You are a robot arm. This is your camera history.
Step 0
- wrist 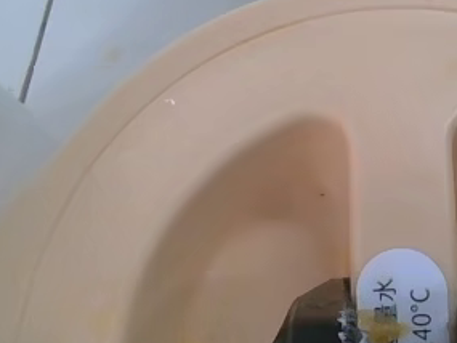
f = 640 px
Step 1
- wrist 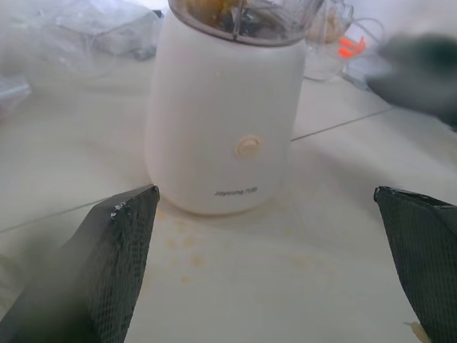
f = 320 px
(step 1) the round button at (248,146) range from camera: 0.24 m.
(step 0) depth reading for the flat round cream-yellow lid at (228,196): 0.11 m.
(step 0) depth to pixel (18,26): 0.27 m.
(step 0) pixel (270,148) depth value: 0.11 m.
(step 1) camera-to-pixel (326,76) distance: 0.55 m.
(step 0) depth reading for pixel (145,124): 0.12 m.
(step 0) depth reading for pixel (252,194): 0.12 m.
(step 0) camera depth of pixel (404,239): 0.09 m.
